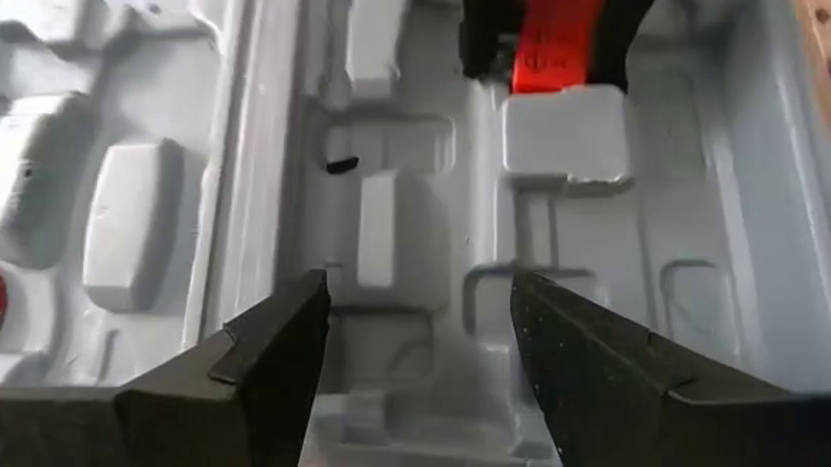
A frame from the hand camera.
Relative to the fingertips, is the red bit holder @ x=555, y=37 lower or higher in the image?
higher
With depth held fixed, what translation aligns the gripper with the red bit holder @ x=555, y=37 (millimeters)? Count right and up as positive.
[35, 57]
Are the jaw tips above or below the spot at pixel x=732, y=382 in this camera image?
above
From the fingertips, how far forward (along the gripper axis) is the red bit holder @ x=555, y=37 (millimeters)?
27
